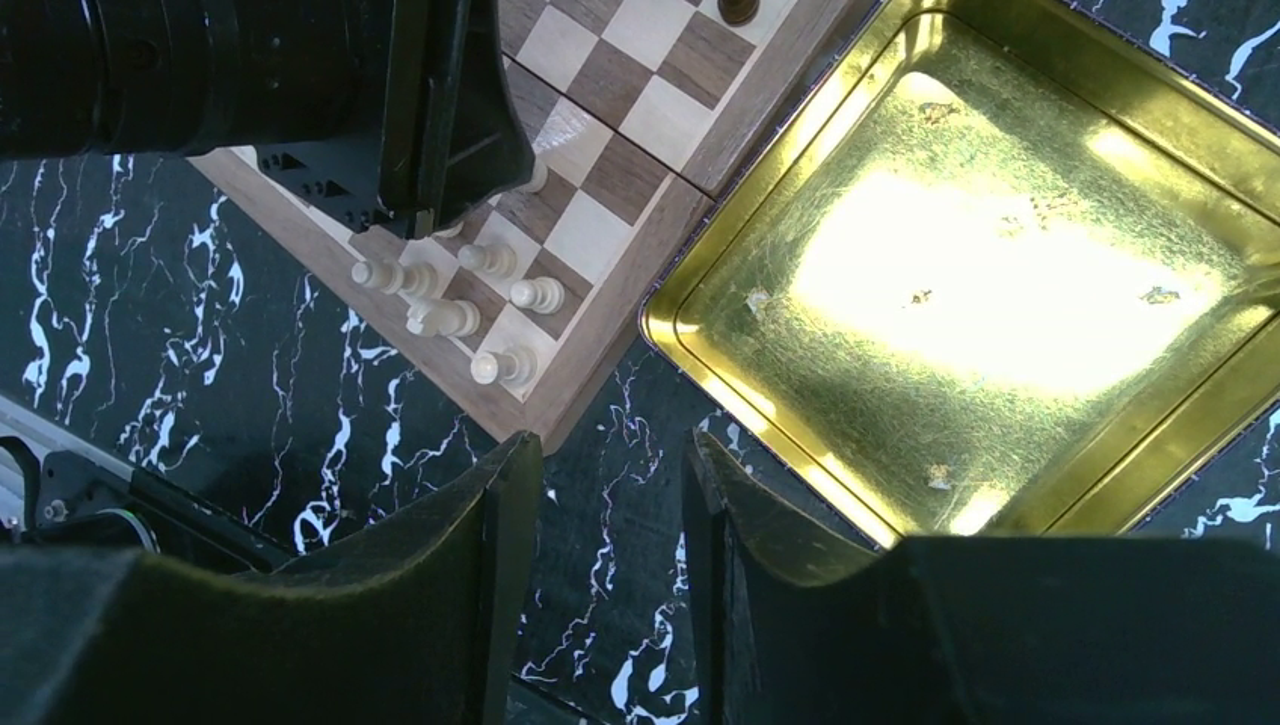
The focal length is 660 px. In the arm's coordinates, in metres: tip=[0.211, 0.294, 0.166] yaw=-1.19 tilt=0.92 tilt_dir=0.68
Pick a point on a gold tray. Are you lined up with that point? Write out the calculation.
Gold tray: at (957, 302)
Where the gripper would land if lowered straight down: (736, 407)
Offset right in the image: about 0.087 m
Offset up in the image: about 0.043 m
Image right, in the arm's axes = (cos(yaw), sin(yaw)) = (cos(-1.19), sin(-1.19)) = (0.372, -0.928)
Image up, in the arm's axes = (-sin(yaw), cos(yaw)) = (0.928, 0.372)
Move = offset right * image right + offset up * image up = 0.087 * (0.372, -0.928) + 0.043 * (0.928, 0.372) = (0.072, -0.065) m
New position = tip + move = (0.211, 0.294) + (0.072, -0.065) = (0.283, 0.229) m
Distance to move = sqrt(0.072^2 + (-0.065)^2) = 0.097 m
Lined up (within 0.02 m)? 0.097 >= 0.02, so no
